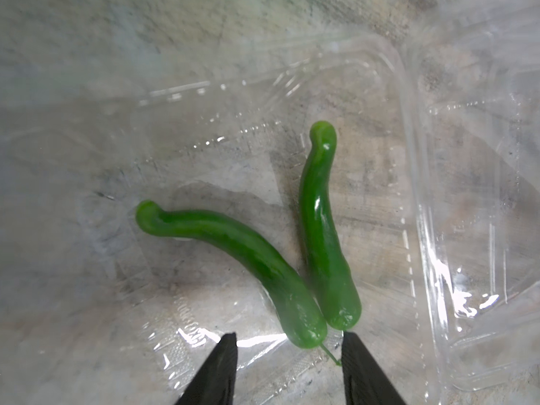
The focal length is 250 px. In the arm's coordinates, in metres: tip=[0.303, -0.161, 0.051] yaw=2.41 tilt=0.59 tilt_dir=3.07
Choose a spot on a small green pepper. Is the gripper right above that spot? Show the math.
Small green pepper: at (208, 226)
Where the gripper would land: (255, 301)
Offset right in the picture ~ -0.025 m
Offset up in the picture ~ 0.042 m
Picture right, in the arm's axes = (cos(yaw), sin(yaw)) = (cos(2.41), sin(2.41)) = (-0.744, 0.668)
Picture up, in the arm's axes = (-sin(yaw), cos(yaw)) = (-0.668, -0.744)
Move = offset right * picture right + offset up * picture up = -0.025 * (-0.744, 0.668) + 0.042 * (-0.668, -0.744) = (-0.009, -0.048) m
Target = tip + move = (0.303, -0.161) + (-0.009, -0.048) = (0.294, -0.209) m
Distance to move = sqrt((-0.009)**2 + (-0.048)**2) = 0.049 m
Lined up (within 0.02 m)? 0.049 >= 0.02, so no
